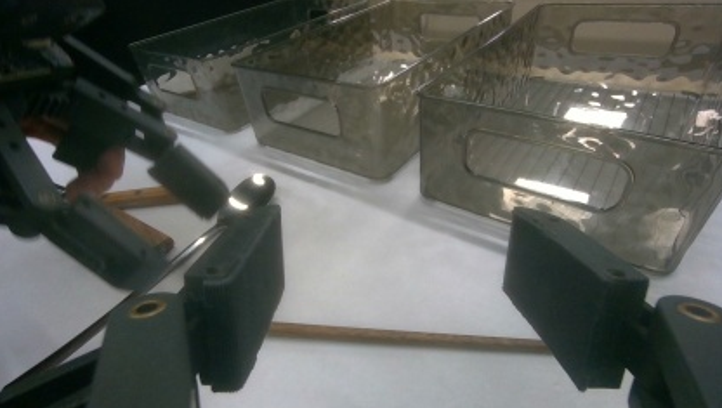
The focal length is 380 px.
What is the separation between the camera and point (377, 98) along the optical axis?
24.8cm

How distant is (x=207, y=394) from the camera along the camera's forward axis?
0.170 metres

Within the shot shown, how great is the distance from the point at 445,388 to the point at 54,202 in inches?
6.69

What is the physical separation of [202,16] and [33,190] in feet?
1.934

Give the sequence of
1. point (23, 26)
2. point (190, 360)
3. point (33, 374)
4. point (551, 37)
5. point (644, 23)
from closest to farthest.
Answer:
1. point (190, 360)
2. point (23, 26)
3. point (33, 374)
4. point (644, 23)
5. point (551, 37)

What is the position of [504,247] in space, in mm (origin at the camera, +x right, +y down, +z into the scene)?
(86, 26, 225)

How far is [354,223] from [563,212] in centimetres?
12.6

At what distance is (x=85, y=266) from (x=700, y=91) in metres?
0.475

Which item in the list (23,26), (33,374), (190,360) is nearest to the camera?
(190,360)

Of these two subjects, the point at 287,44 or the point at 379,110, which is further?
the point at 287,44

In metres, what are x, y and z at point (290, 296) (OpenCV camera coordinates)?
(-0.040, 0.052, 0.212)

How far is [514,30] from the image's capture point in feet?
1.102

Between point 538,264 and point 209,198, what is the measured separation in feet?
0.574

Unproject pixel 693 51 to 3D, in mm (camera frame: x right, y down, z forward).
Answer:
(292, -135, 331)

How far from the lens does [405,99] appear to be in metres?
0.273

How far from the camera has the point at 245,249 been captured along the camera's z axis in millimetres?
78

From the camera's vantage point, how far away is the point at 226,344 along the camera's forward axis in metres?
0.070

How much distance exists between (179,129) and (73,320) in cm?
24.8

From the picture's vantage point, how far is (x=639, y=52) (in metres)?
0.354

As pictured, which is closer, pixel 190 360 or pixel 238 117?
pixel 190 360

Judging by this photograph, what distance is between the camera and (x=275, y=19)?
0.568 m

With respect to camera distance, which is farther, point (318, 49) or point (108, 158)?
point (318, 49)

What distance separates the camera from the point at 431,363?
0.172 meters
